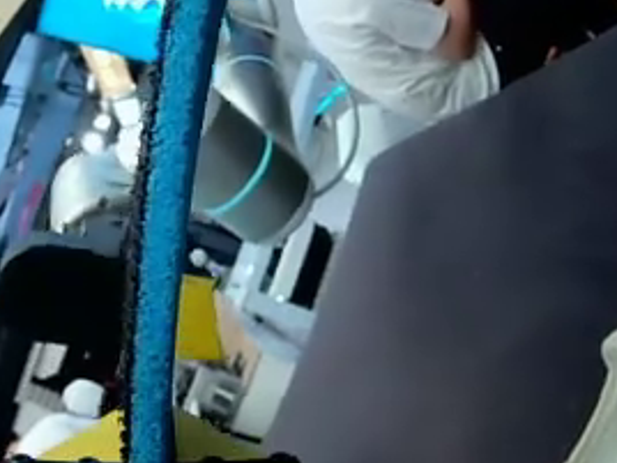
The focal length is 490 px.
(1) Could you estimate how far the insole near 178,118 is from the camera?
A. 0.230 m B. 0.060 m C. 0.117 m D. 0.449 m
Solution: B
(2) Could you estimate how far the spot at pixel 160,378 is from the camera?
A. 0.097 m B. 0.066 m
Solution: B
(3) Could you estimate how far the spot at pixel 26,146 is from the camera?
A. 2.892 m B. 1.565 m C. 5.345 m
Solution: C
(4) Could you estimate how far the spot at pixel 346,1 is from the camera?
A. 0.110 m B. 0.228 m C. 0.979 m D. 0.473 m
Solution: C
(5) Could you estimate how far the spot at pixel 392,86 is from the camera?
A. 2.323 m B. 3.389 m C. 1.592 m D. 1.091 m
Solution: D
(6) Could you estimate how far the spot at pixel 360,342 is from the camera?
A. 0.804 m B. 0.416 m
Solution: A
